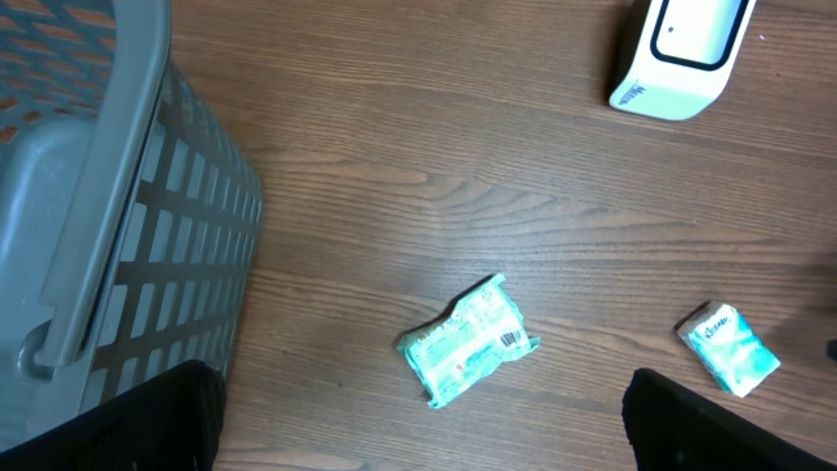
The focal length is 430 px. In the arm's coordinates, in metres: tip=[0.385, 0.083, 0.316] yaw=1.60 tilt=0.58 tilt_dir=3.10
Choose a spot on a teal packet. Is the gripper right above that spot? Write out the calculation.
Teal packet: pixel (458, 348)
Spot straight below the gripper: (403, 310)
Offset right in the image: about 0.050 m
Offset up in the image: about -0.032 m
Image right, in the arm's axes = (cos(yaw), sin(yaw)) = (cos(1.60), sin(1.60)) = (-0.029, 1.000)
Image up, in the arm's axes = (-sin(yaw), cos(yaw)) = (-1.000, -0.029)
Move = offset right * image right + offset up * image up = 0.050 * (-0.029, 1.000) + (-0.032) * (-1.000, -0.029) = (0.031, 0.051) m
New position = tip + move = (0.385, 0.083) + (0.031, 0.051) = (0.416, 0.134) m
Length of the move = sqrt(0.031^2 + 0.051^2) = 0.060 m
Lined up (within 0.02 m)? 0.060 >= 0.02, so no
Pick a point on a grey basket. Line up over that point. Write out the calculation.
Grey basket: pixel (178, 228)
Spot straight below the gripper: (403, 310)
Offset right in the image: about -0.120 m
Offset up in the image: about 0.051 m
Image right, in the arm's axes = (cos(yaw), sin(yaw)) = (cos(1.60), sin(1.60)) = (-0.029, 1.000)
Image up, in the arm's axes = (-sin(yaw), cos(yaw)) = (-1.000, -0.029)
Move = offset right * image right + offset up * image up = -0.120 * (-0.029, 1.000) + 0.051 * (-1.000, -0.029) = (-0.048, -0.121) m
New position = tip + move = (0.385, 0.083) + (-0.048, -0.121) = (0.337, -0.038) m
Length of the move = sqrt((-0.048)^2 + (-0.121)^2) = 0.130 m
Lined up before the move (within 0.02 m)? 0.130 >= 0.02, so no
